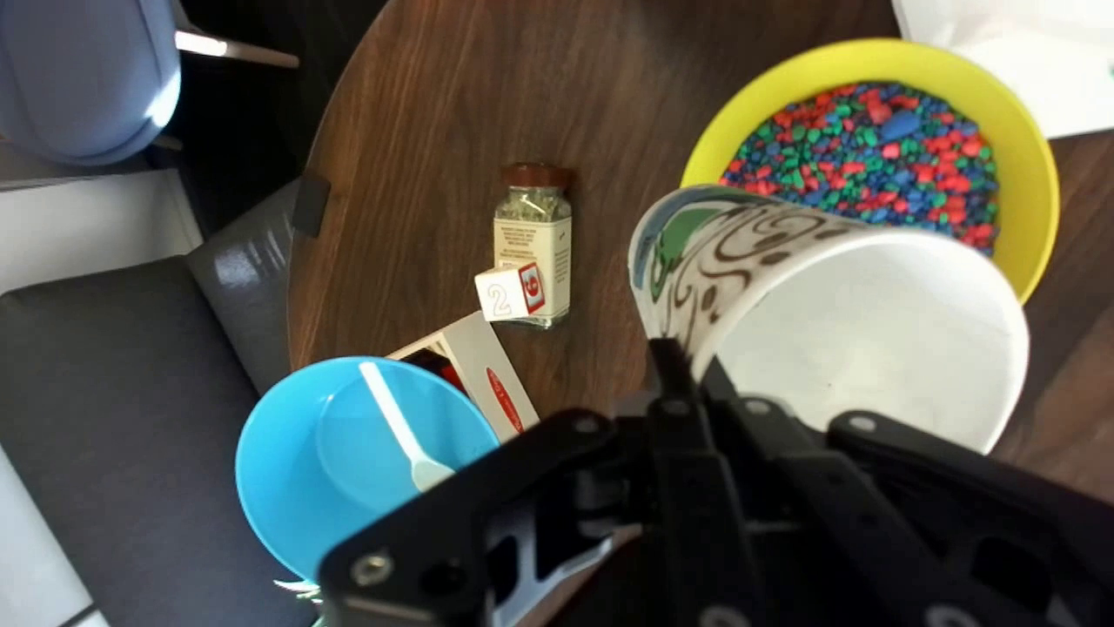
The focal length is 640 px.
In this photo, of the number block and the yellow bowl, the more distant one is the number block.
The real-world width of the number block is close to 0.039 meters.
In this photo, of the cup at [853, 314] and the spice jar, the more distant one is the spice jar.
